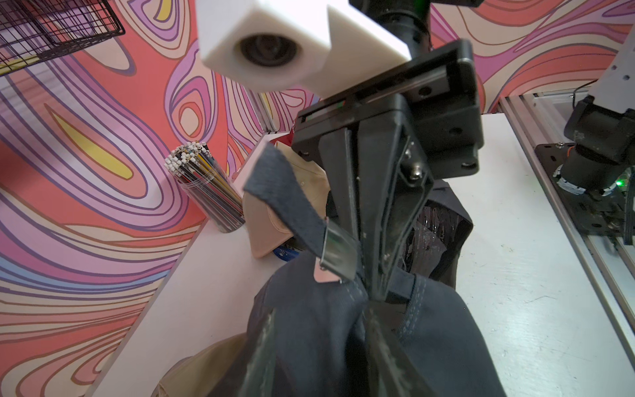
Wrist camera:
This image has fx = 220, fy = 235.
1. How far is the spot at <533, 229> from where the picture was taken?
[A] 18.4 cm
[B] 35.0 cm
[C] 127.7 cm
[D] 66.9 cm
B
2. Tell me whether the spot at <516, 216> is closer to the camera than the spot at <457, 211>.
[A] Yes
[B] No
B
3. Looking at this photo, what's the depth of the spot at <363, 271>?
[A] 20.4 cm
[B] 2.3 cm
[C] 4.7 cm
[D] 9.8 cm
D
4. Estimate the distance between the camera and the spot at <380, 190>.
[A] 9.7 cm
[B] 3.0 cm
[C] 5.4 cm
A
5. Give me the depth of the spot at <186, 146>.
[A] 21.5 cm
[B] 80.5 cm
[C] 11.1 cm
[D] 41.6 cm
D
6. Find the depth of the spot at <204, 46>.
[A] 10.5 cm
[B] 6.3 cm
B
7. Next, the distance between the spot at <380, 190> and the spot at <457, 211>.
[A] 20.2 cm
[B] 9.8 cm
A
